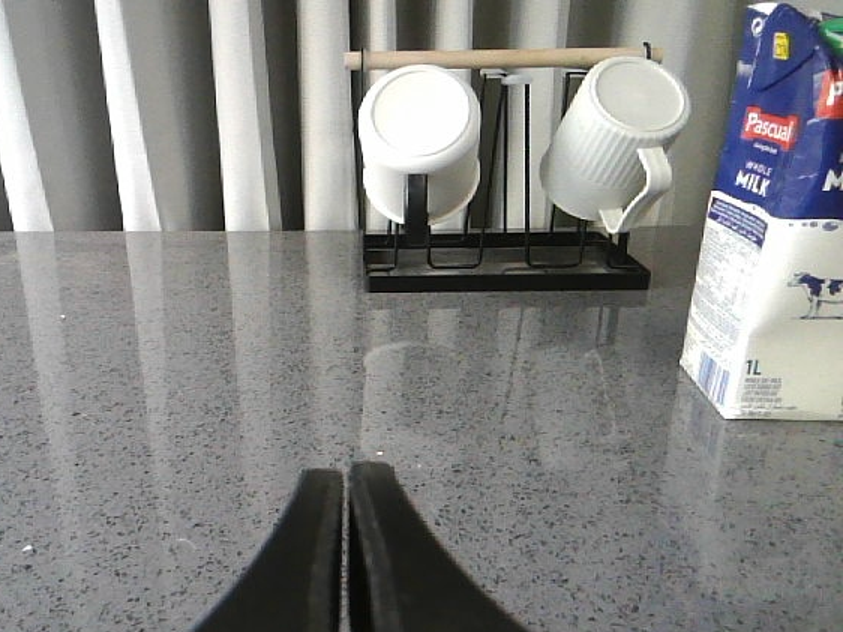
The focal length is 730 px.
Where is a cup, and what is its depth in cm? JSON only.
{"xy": [605, 168], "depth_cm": 52.4}
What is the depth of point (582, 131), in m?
0.52
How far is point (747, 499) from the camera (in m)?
0.32
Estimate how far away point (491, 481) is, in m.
0.34
